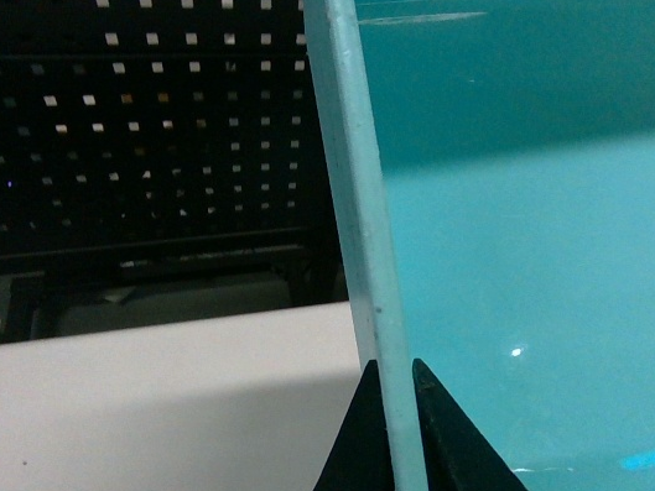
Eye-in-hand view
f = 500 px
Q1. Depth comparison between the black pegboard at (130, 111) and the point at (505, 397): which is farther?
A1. the black pegboard at (130, 111)

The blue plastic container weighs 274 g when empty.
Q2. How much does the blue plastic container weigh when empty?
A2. It weighs 274 g when empty.

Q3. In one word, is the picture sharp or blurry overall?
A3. Blurry

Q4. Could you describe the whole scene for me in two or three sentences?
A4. The smooth, light blue wall or interior of a plastic container fills the right side, with its pale rim running down the middle of the view. To the left is a plain white surface, and behind it stands a black panel full of small square holes. Two dark, pointed gripper tips reach in from the bottom, one on each side of the rim.

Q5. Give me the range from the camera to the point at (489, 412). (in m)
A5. about 0.159 metres

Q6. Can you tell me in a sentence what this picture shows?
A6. A close-up view looks past dark gripper tips at the rim of a light blue plastic container on a white surface, with a black perforated panel behind it.

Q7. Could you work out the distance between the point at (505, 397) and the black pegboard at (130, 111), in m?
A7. about 0.519 metres

